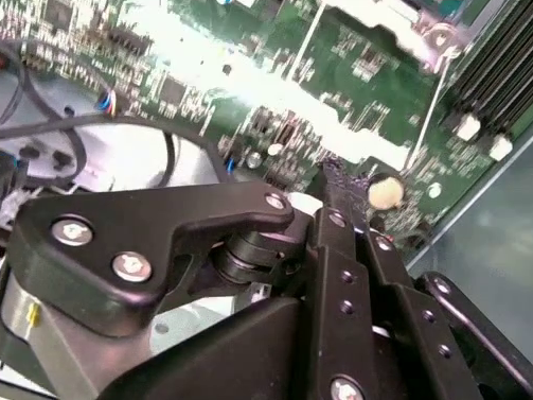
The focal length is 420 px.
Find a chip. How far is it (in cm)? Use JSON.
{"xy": [58, 14], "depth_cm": 18.9}
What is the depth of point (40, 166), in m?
0.243
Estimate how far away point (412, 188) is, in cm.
23.5
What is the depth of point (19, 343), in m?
0.075
